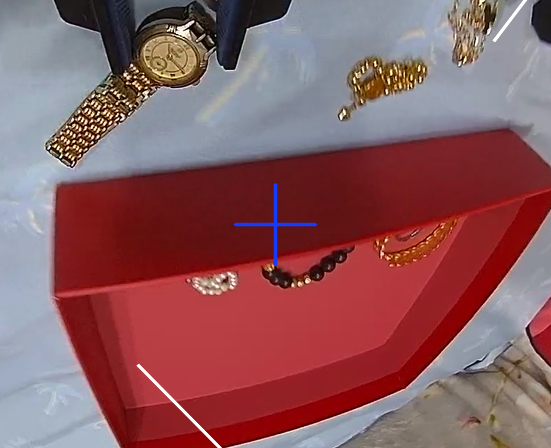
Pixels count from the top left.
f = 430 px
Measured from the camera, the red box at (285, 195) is 0.152 meters away.
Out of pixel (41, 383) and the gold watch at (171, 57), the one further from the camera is pixel (41, 383).
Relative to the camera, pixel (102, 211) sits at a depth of 0.134 meters.
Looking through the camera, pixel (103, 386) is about 0.197 meters away.
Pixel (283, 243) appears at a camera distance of 0.137 meters.
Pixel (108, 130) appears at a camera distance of 0.130 meters.
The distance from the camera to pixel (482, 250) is 0.260 meters.
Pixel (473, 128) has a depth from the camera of 0.206 meters.
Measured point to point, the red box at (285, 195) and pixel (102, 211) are 0.063 meters apart.
